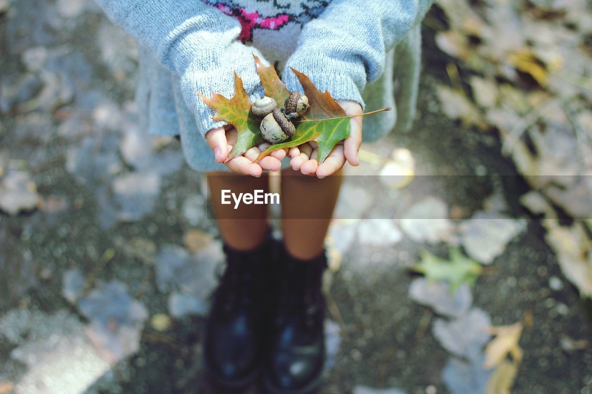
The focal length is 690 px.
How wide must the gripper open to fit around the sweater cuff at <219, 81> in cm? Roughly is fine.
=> around 7 centimeters
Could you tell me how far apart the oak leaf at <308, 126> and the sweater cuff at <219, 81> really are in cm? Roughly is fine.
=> around 8 centimeters
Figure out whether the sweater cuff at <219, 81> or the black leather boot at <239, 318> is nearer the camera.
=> the sweater cuff
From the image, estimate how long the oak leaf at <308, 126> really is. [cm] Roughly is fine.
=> around 16 centimeters
